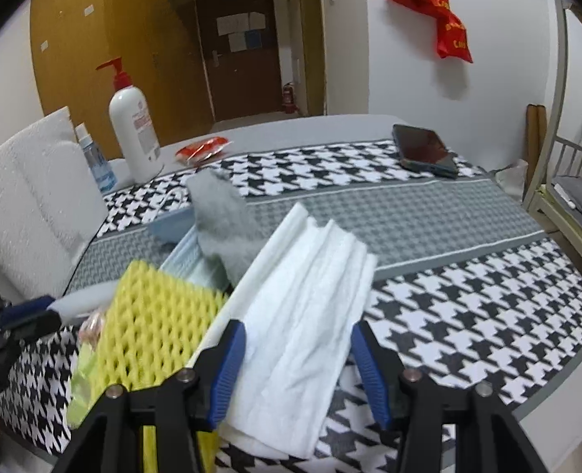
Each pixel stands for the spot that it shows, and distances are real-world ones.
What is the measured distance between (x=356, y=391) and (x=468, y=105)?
1689 millimetres

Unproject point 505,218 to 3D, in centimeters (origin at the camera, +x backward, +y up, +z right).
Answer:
(-20.0, 2.5, 22.5)

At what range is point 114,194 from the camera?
32.6 cm

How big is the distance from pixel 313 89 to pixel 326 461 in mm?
2862

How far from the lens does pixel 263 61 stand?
117.53 inches

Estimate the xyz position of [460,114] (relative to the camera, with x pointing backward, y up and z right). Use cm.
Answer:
(-115.7, 76.6, 100.1)

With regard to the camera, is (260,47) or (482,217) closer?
(482,217)

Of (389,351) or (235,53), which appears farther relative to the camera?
(235,53)

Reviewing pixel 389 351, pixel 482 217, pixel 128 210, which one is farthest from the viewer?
pixel 128 210

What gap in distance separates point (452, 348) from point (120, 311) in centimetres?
18.1

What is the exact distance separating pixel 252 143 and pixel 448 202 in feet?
0.95

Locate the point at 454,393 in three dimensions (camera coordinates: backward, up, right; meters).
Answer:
(-0.061, -0.052, 0.055)

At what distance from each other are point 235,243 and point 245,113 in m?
3.86

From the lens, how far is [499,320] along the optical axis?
0.403 feet

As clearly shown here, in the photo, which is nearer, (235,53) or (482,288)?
(482,288)

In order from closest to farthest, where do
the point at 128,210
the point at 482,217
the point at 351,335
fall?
the point at 351,335 → the point at 482,217 → the point at 128,210

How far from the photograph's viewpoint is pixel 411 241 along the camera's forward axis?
18.6 cm

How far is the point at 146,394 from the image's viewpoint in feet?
0.21

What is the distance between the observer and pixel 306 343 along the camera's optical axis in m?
0.11

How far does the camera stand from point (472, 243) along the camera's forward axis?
17.9 cm

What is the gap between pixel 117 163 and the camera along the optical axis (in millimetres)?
442

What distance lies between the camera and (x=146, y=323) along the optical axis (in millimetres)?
105

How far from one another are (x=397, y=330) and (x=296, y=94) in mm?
3569
